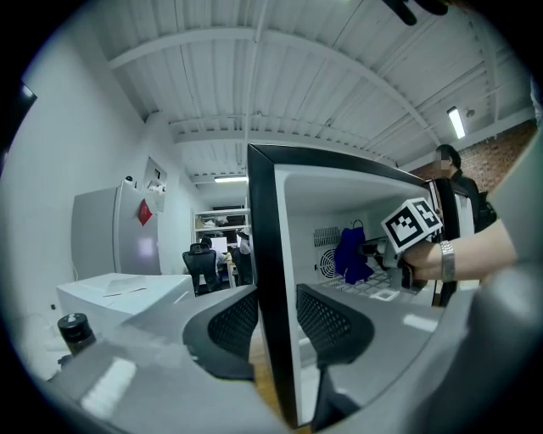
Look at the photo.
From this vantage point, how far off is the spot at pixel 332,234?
Around 0.34 m

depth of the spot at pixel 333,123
Around 1.78 m

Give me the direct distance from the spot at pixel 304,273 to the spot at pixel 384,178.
Around 0.27 m

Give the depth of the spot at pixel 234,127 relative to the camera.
Around 1.80 m

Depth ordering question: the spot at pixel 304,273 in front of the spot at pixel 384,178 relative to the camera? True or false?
False

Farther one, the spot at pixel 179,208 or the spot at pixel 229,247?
The spot at pixel 229,247

